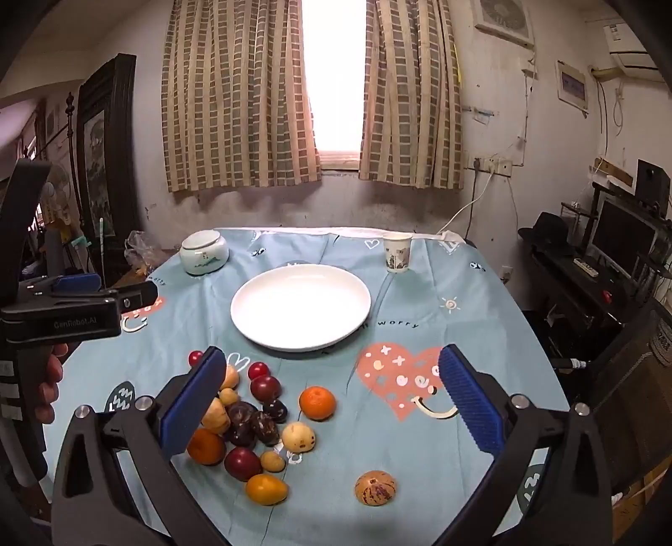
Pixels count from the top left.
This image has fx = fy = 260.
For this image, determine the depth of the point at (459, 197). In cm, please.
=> 113.4
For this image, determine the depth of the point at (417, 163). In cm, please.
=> 94.5
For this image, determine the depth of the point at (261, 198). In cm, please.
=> 127.5
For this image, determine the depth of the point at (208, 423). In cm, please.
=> 23.2
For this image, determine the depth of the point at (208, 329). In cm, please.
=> 43.4
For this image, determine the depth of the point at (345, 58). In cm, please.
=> 88.0
